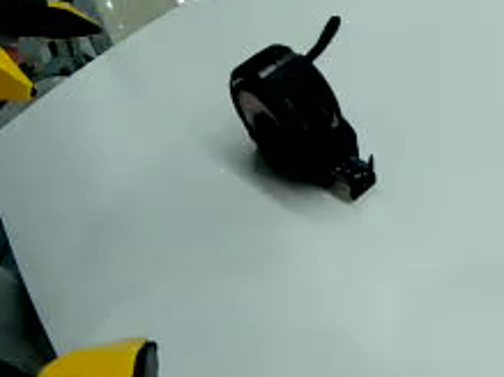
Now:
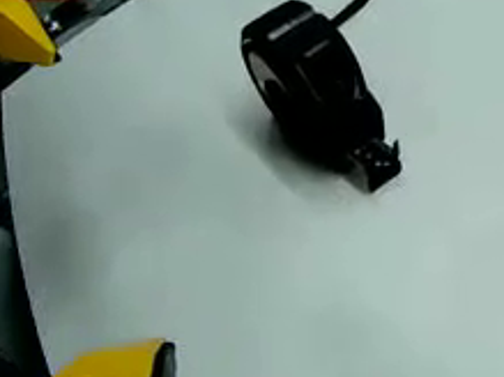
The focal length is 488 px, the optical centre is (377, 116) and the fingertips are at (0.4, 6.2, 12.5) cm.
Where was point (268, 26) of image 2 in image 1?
[257, 66]
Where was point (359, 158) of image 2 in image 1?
[341, 173]
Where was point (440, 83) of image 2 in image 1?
[401, 110]
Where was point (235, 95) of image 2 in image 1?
[217, 130]
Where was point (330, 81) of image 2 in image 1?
[316, 111]
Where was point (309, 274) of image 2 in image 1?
[299, 284]
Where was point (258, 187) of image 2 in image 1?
[246, 207]
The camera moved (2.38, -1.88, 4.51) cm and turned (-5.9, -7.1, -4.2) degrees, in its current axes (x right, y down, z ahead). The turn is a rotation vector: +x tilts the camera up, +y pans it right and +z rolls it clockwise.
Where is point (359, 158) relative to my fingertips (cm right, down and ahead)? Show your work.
In image 1: (341, 173)
Lens distortion: small
With the camera's turn undone = (341, 173) rotated by (5.9, 7.1, 4.2) degrees = (399, 122)
Parallax in x = 399 - 359 = 40 px
Pixels from centre = 399 - 377 = 22 px
Depth = (focal length * move right - pixels from centre * move ahead) / parallax = (488 * 2.38 - 22 * 4.51) / 40 = (1161.44 - 99.22) / 40 = 1062.22 / 40 = 26.6 cm
Right of the camera = (x - centre x) * depth / focal length = (359 - 377) * 26.6 / 488 = -1.0 cm
Down from the camera = (y - centre y) * depth / focal length = (158 - 116) * 26.6 / 488 = 2.3 cm
Offset = (right, down, depth) - fingertips = (-1.0, 2.3, 26.6) - (0.4, 6.2, 12.5) = (-1.4, -3.9, 14.1) cm
Between the fingers? no
